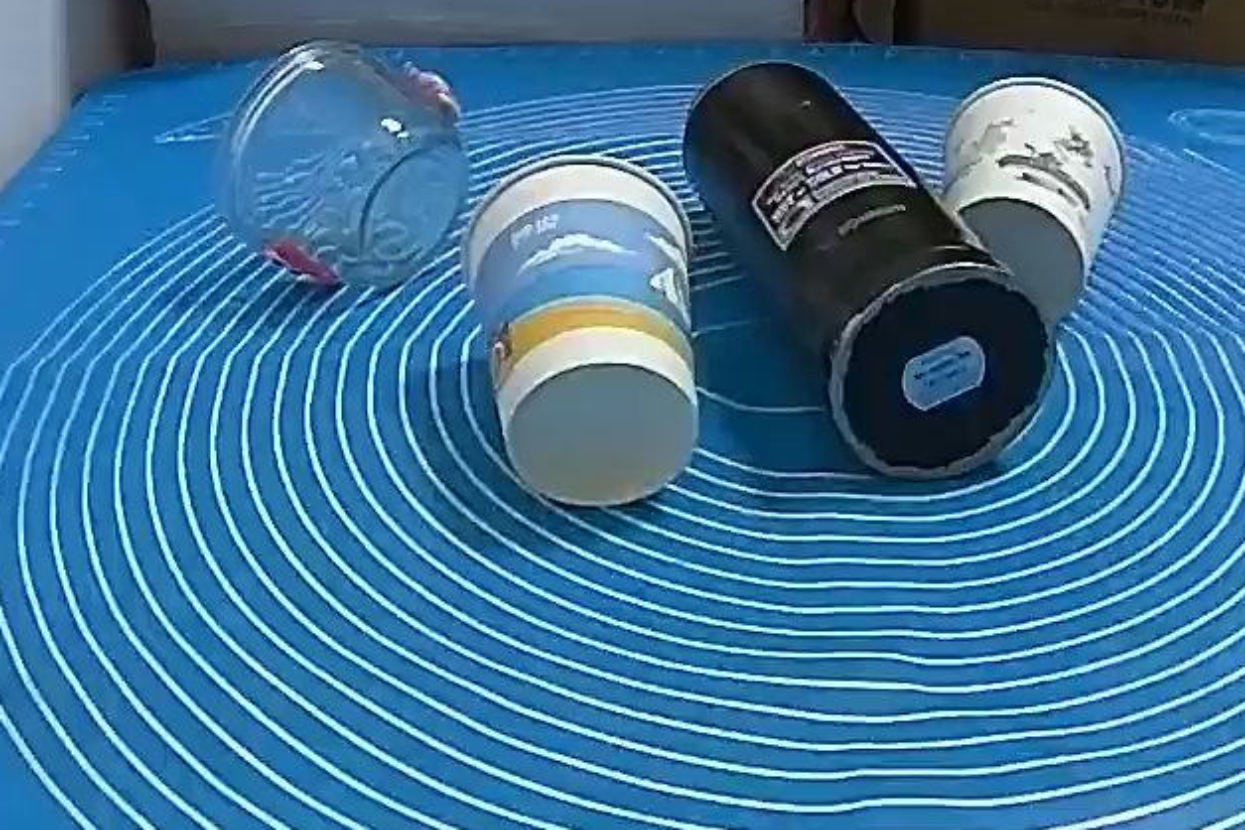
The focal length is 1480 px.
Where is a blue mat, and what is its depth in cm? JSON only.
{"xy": [684, 795], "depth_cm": 31.5}
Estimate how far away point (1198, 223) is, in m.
0.55
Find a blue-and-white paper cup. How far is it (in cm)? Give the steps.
Position in the image: (584, 332)
Opposite edges: (487, 340), (689, 323)
Size in the image = sqrt((689 - 487)**2 + (340 - 323)**2) = 203 px
True size ~ 5.4 cm
Distance from the camera = focal length * true size / size in the image = 1480 * 5.4 / 203 = 39.4 cm
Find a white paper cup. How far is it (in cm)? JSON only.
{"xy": [1031, 179], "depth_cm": 45.1}
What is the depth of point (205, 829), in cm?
31.4
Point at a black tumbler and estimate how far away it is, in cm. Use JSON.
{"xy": [872, 273], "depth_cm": 38.4}
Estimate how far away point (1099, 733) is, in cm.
32.1
